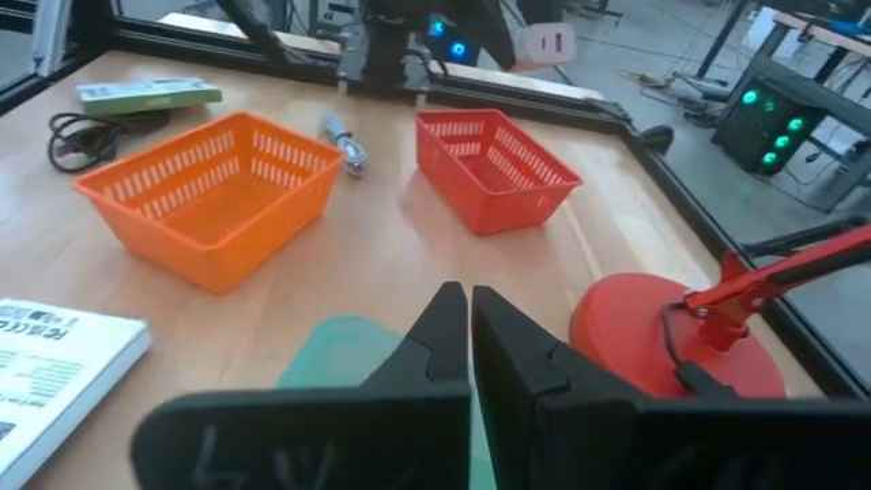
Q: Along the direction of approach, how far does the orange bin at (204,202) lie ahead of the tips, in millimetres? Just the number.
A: 262
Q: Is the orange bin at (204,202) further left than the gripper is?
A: yes
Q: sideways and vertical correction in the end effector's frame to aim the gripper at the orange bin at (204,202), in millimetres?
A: 203 to the left, 42 down
